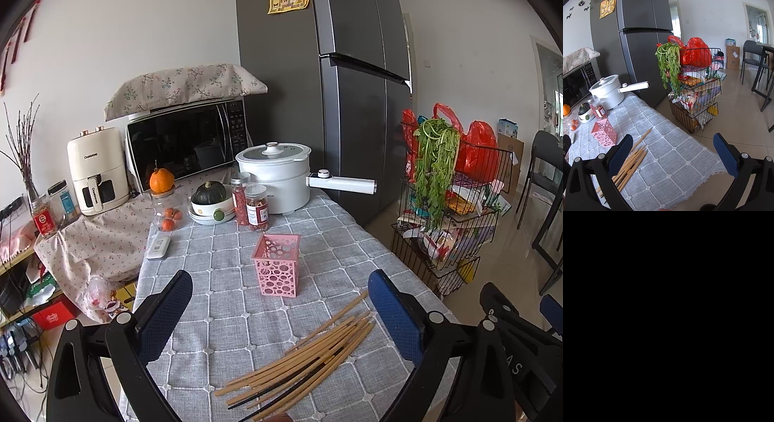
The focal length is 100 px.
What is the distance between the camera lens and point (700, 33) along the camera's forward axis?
200.0 centimetres

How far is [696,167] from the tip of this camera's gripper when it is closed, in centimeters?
19.6

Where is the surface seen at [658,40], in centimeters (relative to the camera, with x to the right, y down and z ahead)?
(-10.9, -66.8, 87.8)

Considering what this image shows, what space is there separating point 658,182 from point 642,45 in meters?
0.883

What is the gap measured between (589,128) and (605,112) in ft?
0.508

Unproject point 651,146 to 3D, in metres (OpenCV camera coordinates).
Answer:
(-0.064, 0.148, 0.337)

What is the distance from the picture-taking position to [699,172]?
0.229 meters

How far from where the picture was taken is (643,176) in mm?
241

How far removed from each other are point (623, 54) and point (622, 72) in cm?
16.6

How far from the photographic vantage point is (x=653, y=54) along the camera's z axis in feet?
2.790

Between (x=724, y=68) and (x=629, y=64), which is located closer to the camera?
(x=629, y=64)

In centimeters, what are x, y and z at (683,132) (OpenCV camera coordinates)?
(5.5, 10.4, 36.7)

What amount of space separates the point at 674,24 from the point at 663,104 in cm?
245.2

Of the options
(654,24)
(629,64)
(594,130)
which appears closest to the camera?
(594,130)

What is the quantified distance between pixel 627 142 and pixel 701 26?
2865 millimetres

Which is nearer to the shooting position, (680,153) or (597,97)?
(680,153)

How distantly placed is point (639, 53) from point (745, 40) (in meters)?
2.486

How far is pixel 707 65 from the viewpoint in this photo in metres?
0.479

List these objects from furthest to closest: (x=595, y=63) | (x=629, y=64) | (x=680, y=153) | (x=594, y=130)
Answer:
(x=595, y=63) > (x=629, y=64) > (x=594, y=130) > (x=680, y=153)

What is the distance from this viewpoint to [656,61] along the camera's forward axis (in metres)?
0.916

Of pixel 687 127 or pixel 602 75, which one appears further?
pixel 602 75

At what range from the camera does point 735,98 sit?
3.314 ft

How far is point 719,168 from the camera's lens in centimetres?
23.4

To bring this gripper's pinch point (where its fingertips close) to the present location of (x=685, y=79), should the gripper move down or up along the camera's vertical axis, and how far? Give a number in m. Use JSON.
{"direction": "up", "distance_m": 0.173}

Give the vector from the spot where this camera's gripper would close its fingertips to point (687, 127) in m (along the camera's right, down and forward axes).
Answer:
(0.133, 0.126, 0.601)

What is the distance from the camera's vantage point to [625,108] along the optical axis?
586 mm

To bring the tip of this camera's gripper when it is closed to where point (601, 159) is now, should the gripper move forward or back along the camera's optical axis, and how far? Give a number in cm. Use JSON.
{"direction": "back", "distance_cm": 7.0}
